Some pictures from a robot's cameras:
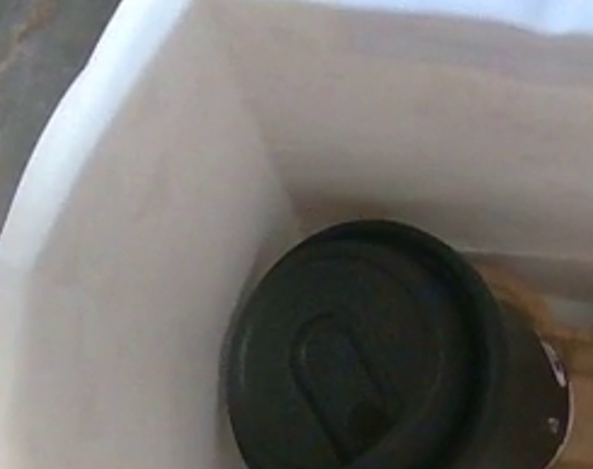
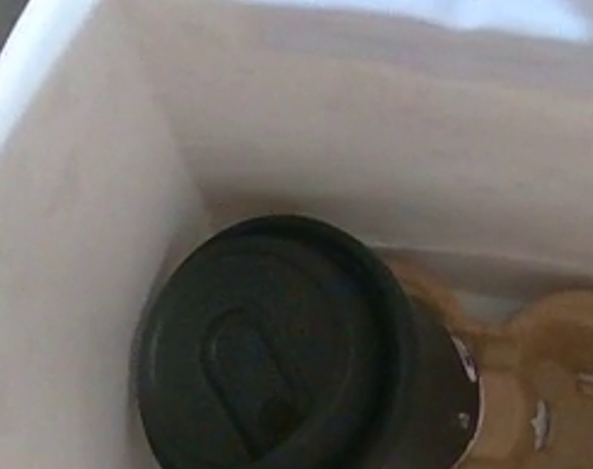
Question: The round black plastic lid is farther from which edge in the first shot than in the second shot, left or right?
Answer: left

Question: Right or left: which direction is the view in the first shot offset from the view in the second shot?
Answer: left

